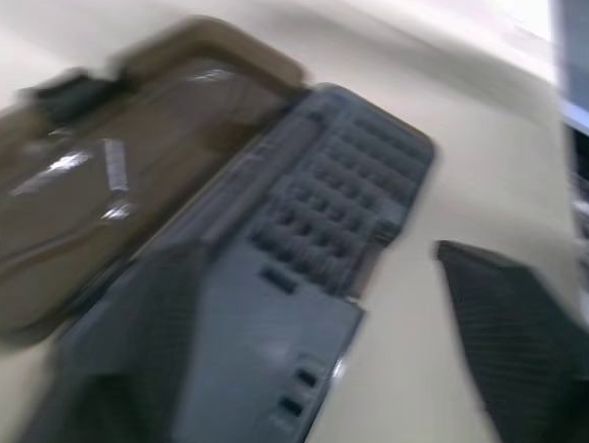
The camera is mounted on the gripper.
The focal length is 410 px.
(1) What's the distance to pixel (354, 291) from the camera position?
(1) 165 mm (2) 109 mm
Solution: (1)
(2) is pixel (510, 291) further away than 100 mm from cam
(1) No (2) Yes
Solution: (1)
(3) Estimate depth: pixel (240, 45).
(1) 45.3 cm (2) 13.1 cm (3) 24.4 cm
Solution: (3)
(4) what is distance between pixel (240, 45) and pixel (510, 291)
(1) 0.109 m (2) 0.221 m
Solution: (2)
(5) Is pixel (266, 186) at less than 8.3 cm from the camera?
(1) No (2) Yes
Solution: (1)
